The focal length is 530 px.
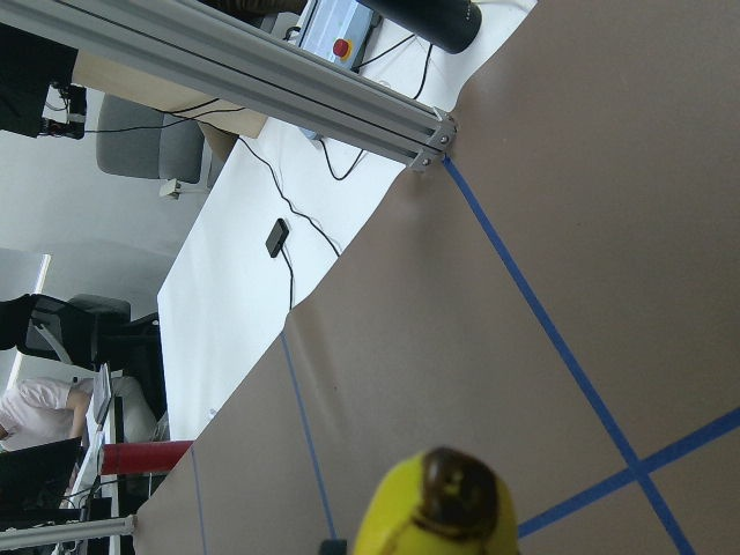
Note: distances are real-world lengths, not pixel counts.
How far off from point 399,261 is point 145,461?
84.5 centimetres

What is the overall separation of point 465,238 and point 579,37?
21.4cm

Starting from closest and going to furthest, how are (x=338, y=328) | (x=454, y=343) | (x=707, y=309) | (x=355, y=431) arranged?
(x=707, y=309)
(x=454, y=343)
(x=355, y=431)
(x=338, y=328)

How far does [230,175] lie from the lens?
137.6cm

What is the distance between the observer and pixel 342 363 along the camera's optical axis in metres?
0.705

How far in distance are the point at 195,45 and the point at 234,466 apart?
712 millimetres

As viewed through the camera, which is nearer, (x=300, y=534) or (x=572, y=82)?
(x=572, y=82)

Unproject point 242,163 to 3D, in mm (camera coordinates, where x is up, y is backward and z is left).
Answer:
(278, -1323, 318)

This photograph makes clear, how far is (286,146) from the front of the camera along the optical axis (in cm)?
115.1

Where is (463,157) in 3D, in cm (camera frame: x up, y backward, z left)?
(12.8, -58.1, -10.1)

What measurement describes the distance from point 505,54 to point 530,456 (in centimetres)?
39.6

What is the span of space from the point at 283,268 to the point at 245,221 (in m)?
0.246

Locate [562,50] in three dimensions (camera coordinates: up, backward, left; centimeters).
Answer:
(21.0, -49.7, -17.9)

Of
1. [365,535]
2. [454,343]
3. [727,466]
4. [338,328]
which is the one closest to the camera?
[365,535]

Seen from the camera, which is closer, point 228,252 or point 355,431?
point 355,431

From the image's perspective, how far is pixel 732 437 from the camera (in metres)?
0.350

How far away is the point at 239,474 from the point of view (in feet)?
2.932

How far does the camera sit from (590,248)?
449 mm

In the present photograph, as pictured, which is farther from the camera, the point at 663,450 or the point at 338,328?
the point at 338,328

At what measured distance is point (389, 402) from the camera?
62.2 cm

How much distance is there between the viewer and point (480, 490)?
155mm

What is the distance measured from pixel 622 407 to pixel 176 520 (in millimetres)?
981

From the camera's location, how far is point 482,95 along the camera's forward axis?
57.0 cm
